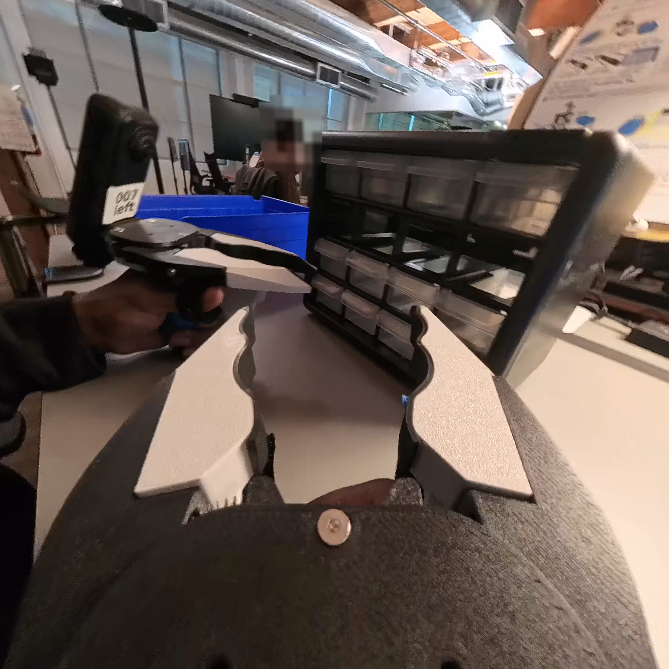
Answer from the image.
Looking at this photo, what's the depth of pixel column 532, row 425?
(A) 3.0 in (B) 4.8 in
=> (A)
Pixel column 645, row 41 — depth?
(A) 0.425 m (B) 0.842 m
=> (A)
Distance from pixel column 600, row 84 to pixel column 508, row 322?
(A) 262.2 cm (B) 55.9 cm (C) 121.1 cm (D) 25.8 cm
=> (B)
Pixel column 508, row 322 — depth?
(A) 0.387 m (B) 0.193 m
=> (B)
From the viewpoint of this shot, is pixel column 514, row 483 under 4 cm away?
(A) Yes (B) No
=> (B)
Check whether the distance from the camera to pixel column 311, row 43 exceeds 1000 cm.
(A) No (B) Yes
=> (A)
